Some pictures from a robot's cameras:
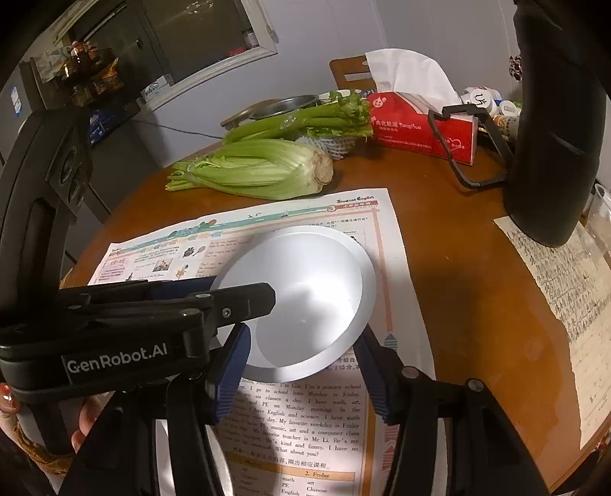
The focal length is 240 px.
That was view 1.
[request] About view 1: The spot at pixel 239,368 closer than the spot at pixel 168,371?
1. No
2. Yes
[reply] 1.
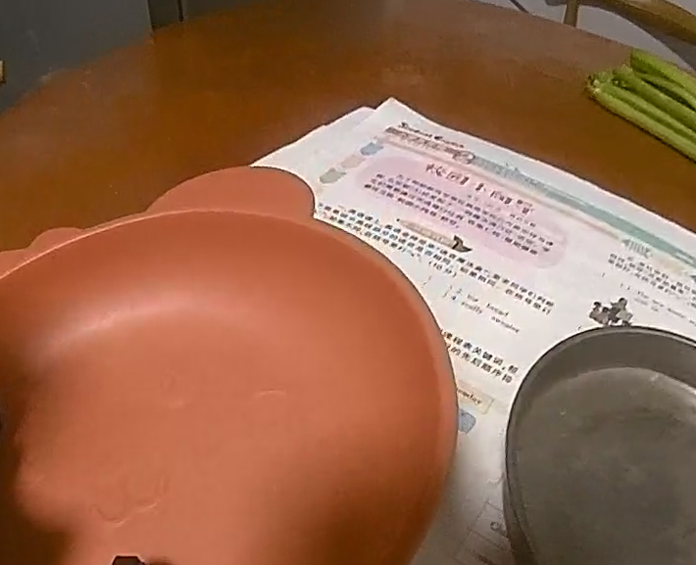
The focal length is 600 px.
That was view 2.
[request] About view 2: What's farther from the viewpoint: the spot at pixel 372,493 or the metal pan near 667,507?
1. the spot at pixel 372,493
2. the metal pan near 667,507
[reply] 2.
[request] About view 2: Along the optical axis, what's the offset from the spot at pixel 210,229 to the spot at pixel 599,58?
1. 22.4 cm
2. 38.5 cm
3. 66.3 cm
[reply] 2.
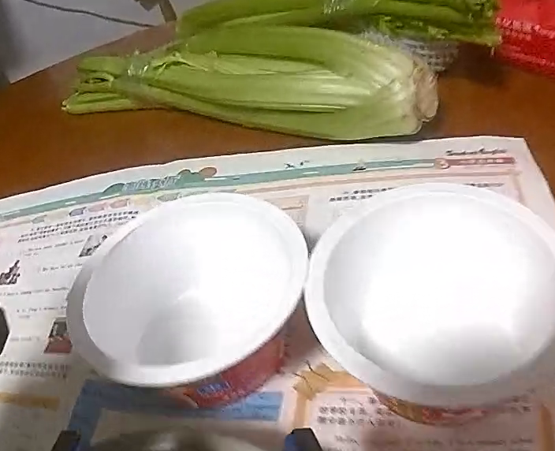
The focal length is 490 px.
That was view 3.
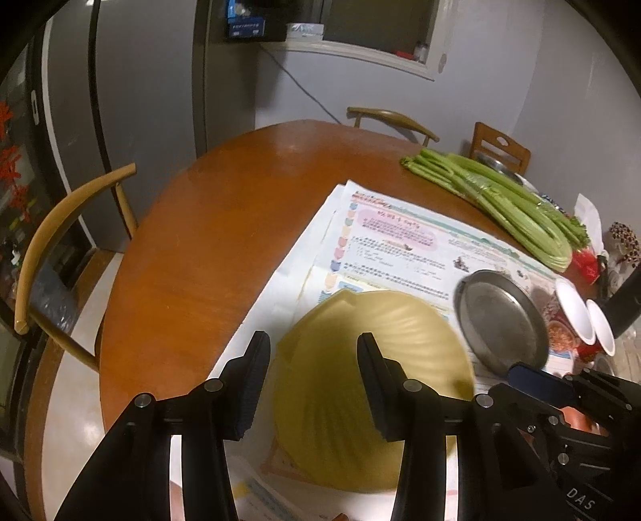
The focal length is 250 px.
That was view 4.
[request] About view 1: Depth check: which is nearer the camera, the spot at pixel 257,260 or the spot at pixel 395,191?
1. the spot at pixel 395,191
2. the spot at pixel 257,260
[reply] 2.
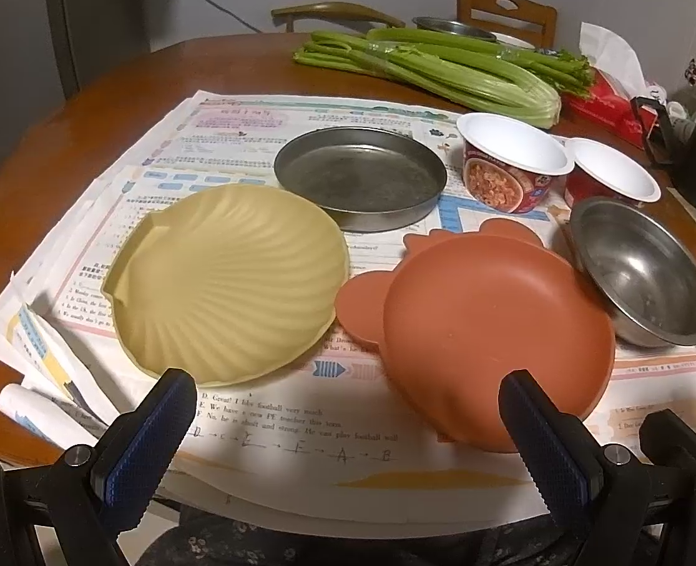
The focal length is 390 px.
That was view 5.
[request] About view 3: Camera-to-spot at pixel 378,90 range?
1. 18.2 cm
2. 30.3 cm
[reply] 2.
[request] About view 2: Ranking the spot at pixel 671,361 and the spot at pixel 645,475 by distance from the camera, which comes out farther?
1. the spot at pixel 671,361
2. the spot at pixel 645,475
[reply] 1.
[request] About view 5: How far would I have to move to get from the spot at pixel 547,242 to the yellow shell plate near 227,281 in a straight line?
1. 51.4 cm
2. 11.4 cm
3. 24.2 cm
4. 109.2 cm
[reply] 3.
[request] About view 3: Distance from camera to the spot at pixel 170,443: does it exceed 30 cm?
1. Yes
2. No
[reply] 2.
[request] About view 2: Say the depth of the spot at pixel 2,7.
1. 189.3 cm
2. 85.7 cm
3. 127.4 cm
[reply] 2.
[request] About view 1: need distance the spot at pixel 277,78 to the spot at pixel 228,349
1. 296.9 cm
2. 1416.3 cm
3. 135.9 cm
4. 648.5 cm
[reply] 3.
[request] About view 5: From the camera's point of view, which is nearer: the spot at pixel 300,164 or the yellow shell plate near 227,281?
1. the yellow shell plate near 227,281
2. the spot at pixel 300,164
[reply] 1.
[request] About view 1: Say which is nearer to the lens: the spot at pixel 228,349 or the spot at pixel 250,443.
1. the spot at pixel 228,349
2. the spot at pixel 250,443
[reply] 1.
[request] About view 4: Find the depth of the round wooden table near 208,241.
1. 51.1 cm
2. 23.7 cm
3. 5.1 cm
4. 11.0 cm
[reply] 2.
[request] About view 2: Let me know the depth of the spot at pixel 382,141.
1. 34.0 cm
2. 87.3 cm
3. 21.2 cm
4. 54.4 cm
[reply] 1.
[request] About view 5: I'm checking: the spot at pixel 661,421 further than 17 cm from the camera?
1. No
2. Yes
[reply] 1.
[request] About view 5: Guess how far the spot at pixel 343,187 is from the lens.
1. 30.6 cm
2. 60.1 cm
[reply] 1.
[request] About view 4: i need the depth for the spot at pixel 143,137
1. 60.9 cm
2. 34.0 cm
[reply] 1.
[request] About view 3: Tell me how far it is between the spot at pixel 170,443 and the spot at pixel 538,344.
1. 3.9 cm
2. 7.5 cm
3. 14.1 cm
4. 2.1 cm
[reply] 3.
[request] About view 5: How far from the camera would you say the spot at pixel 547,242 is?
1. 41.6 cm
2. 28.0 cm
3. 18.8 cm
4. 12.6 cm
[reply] 2.
